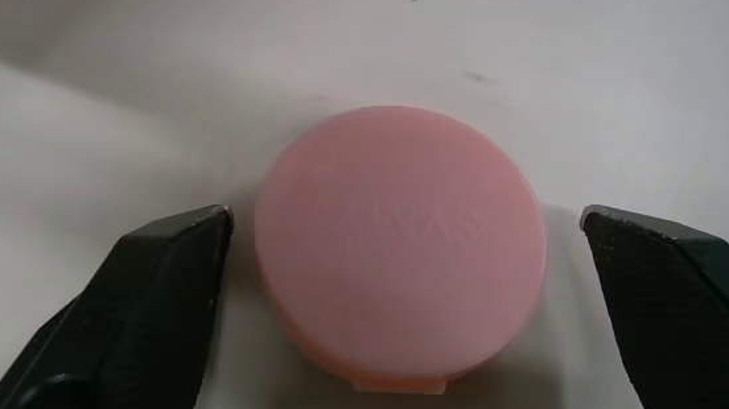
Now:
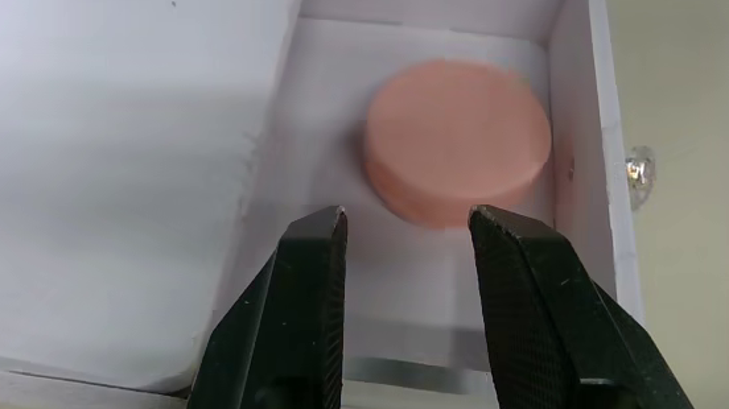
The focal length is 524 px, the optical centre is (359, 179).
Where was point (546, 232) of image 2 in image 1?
on the gripper
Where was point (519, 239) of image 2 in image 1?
on the gripper
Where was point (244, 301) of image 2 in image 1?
on the gripper
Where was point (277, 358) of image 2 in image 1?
on the gripper
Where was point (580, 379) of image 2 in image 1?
on the gripper
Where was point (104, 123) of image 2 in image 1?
out of view
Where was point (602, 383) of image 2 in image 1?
on the gripper
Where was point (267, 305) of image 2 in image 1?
on the gripper
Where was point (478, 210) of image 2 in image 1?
on the gripper
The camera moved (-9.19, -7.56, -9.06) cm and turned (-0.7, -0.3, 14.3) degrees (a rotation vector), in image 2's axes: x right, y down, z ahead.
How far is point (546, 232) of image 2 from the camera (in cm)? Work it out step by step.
Match in image 1: it moves with the camera, so can't triangulate
Depth ≈ 7.8 cm
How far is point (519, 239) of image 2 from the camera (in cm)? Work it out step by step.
Match in image 1: it moves with the camera, so can't triangulate
Depth ≈ 7.6 cm
